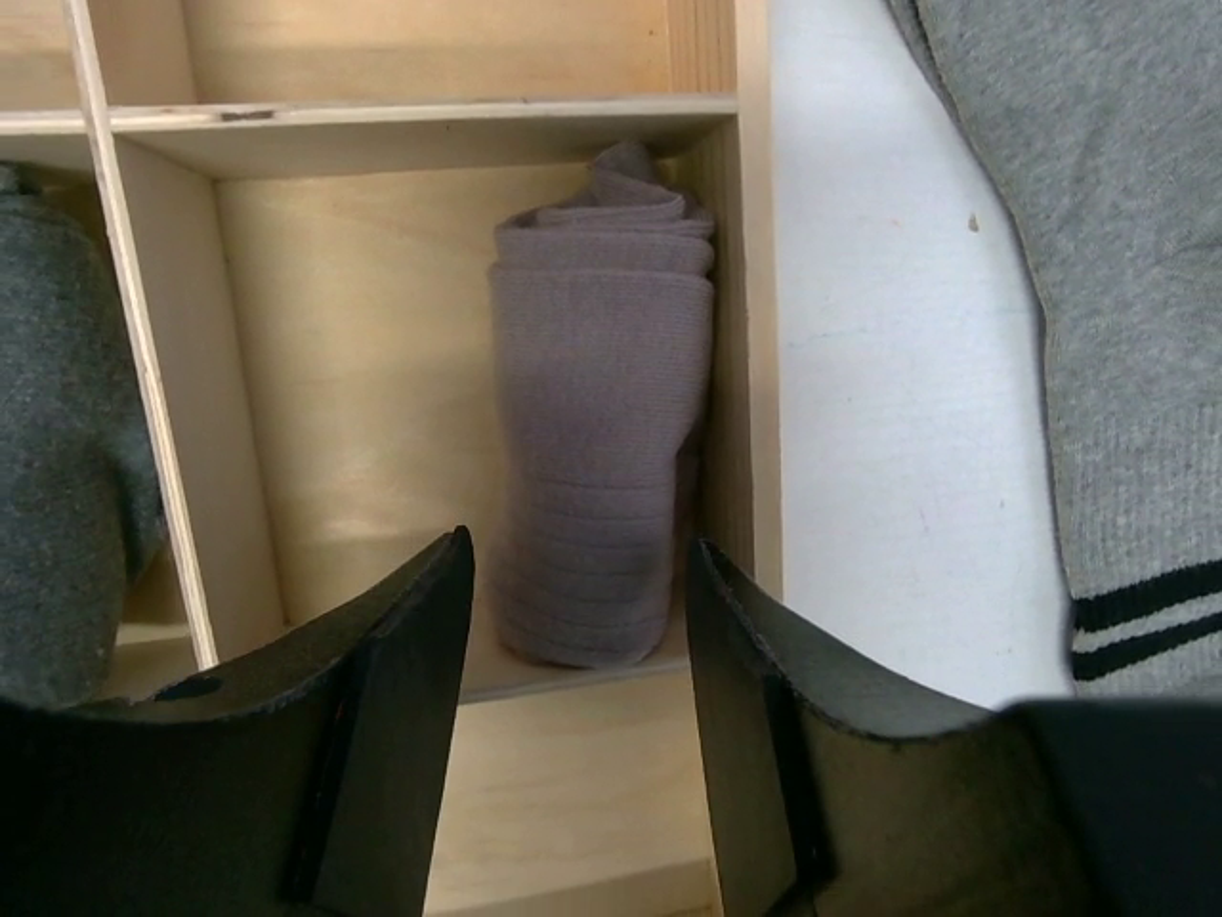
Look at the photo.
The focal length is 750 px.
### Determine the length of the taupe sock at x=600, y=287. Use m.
0.100 m

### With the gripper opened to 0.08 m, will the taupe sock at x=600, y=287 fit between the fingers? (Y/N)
Y

